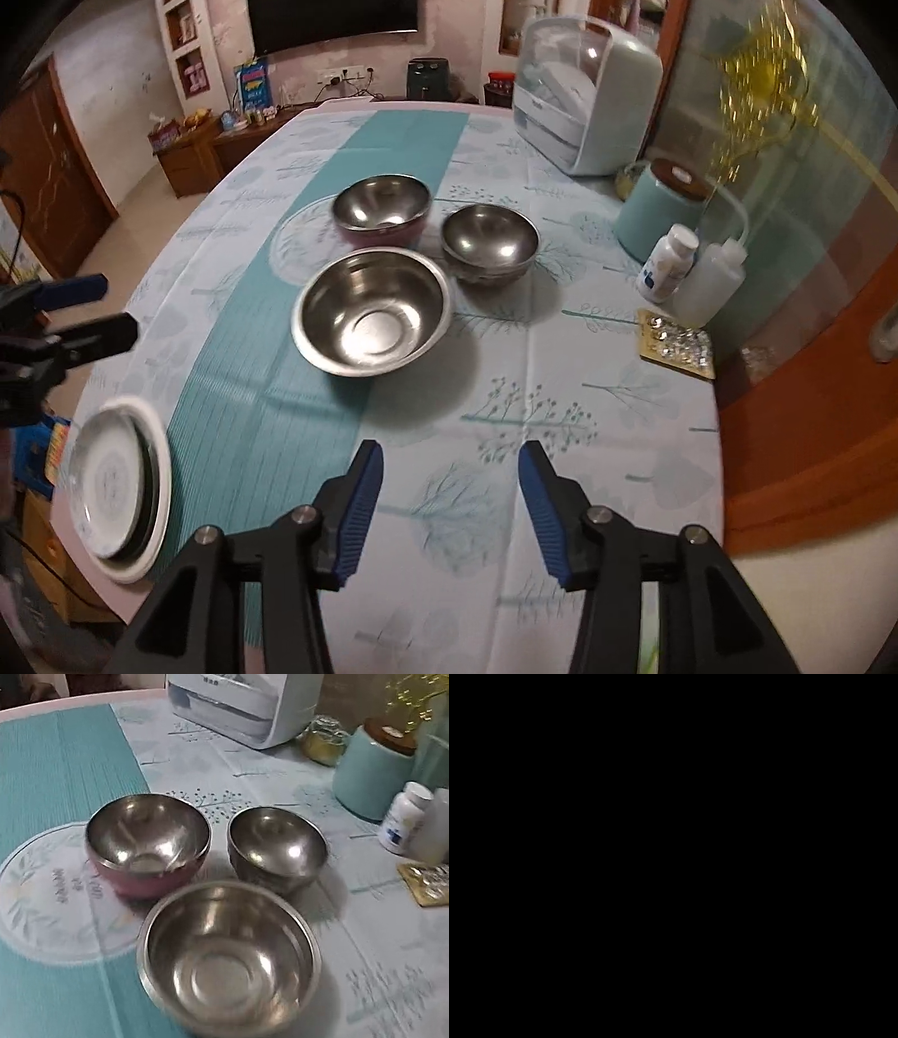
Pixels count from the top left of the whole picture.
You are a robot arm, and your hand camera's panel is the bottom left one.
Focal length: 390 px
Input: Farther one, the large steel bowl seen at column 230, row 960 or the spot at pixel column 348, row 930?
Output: The spot at pixel column 348, row 930.
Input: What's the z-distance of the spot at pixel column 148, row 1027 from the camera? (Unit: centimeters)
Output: Around 29.3 cm.
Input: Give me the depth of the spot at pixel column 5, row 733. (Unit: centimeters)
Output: Around 63.4 cm.
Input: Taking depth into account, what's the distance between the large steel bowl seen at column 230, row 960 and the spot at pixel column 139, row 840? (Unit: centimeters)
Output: Around 15.5 cm.
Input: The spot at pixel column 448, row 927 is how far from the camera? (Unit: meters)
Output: Around 0.445 m.
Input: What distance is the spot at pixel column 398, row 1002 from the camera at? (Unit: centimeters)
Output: Around 35.1 cm.
